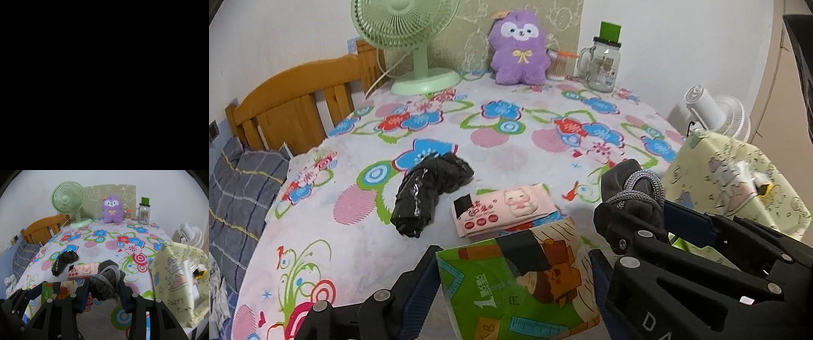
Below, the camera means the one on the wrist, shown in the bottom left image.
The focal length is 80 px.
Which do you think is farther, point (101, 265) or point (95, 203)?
point (95, 203)

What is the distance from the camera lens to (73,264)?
24.2 centimetres

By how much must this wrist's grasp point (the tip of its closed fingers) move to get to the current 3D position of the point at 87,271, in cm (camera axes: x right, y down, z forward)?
(-4.3, -0.5, 7.6)

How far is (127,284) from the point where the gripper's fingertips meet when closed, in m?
0.076

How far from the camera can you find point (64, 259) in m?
0.220

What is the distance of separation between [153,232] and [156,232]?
0.015 metres

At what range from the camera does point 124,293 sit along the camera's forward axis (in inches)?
3.18

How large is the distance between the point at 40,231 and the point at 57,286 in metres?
0.950

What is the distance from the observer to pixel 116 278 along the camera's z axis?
0.109 meters

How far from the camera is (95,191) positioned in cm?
43.8

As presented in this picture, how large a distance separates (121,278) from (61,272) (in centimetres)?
19.2

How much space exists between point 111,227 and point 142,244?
21.8cm

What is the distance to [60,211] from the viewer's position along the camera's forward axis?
379 millimetres

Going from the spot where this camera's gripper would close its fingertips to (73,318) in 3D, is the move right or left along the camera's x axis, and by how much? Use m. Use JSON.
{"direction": "left", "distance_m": 0.026}

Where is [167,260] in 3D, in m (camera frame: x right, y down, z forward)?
(0.109, 0.002, 0.106)

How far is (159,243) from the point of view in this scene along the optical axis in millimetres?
286

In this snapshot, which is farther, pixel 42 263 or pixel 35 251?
pixel 35 251

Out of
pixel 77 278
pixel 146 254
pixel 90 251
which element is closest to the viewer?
pixel 77 278

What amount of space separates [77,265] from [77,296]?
158mm

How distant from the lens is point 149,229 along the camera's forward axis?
393 mm

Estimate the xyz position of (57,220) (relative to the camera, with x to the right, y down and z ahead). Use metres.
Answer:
(-0.422, -0.358, 0.589)

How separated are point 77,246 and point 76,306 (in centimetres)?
28.1

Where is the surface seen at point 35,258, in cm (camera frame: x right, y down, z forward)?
(-33.9, -0.6, 29.2)

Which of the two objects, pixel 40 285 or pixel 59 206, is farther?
pixel 59 206

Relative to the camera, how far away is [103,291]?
0.097 m

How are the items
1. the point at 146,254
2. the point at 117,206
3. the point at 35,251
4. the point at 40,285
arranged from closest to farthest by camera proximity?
the point at 40,285, the point at 146,254, the point at 117,206, the point at 35,251

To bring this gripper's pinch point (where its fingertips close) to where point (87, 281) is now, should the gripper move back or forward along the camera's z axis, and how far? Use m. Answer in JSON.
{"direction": "back", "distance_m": 0.025}
